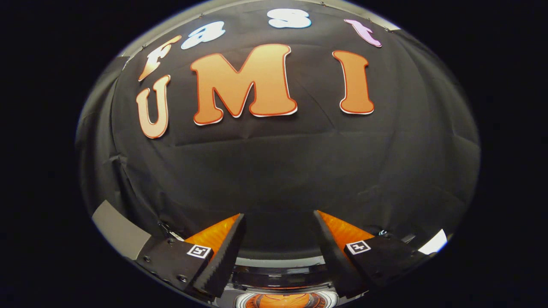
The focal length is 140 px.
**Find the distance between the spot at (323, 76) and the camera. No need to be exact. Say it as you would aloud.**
Three hundred seventy-nine millimetres.

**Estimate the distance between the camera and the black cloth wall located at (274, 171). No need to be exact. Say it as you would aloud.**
Four hundred ninety-seven millimetres.

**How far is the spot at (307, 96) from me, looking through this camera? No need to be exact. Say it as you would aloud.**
Four hundred seven millimetres.

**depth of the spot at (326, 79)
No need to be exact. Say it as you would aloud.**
Three hundred eighty-two millimetres.

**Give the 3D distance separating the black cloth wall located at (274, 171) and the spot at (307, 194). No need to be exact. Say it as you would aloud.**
One hundred seventy-eight millimetres.

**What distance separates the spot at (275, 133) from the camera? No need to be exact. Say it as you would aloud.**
Four hundred fifty millimetres.

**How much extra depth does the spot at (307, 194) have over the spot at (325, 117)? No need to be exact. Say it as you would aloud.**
One hundred one millimetres.

